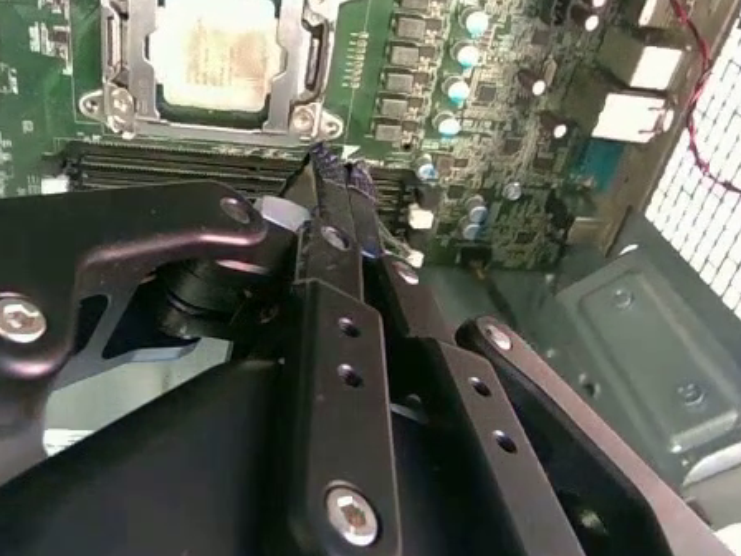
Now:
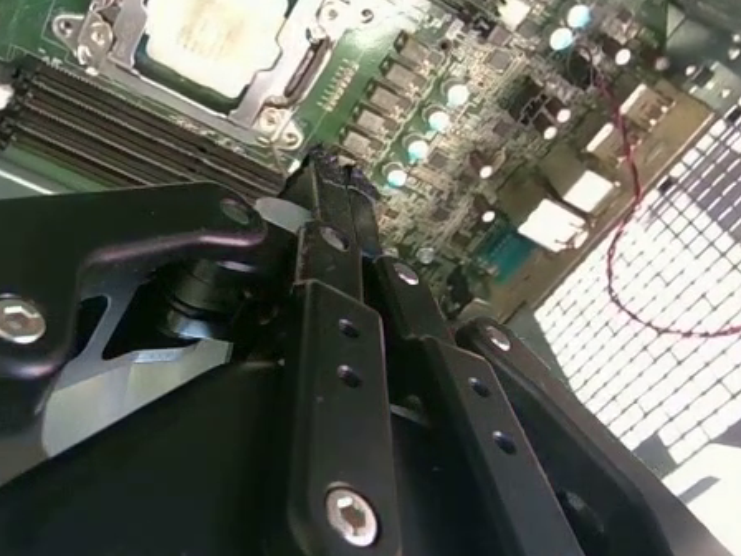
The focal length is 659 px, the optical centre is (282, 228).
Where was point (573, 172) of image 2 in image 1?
[632, 55]
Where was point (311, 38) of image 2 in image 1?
[311, 27]
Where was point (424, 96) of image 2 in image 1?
[445, 37]
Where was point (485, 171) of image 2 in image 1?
[538, 86]
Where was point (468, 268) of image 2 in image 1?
[563, 189]
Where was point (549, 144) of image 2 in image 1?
[600, 33]
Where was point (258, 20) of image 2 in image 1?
[253, 31]
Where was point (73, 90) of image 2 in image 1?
[119, 157]
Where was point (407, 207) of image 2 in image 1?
[474, 151]
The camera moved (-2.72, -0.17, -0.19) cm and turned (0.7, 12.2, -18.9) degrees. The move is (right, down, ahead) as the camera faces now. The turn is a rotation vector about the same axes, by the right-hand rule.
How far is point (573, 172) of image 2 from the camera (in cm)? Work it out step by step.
Match in image 1: (632, 55)
Lens distortion: small
Corrected for the turn = (632, 55) rotated by (-0.7, -12.2, 18.9) degrees = (501, 168)
Shift in x = 501 - 573 = -72 px
Pixels from centre = 501 - 282 = 219 px
Depth = (focal length × move right - pixels from centre × move ahead) / shift = (659 × (-2.72) - 219 × (-0.19)) / (-72) = (-1792.48 - (-41.61)) / (-72) = -1750.87 / (-72) = 24.3 cm
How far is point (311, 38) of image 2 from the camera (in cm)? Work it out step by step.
Match in image 1: (311, 27)
Lens distortion: small
Corrected for the turn = (311, 27) rotated by (-0.7, -12.2, 18.9) degrees = (235, 32)
Shift in x = 235 - 311 = -76 px
Pixels from centre = 235 - 282 = -47 px
Depth = (focal length × move right - pixels from centre × move ahead) / shift = (659 × (-2.72) - (-47) × (-0.19)) / (-76) = (-1792.48 - 8.93) / (-76) = -1801.41 / (-76) = 23.7 cm
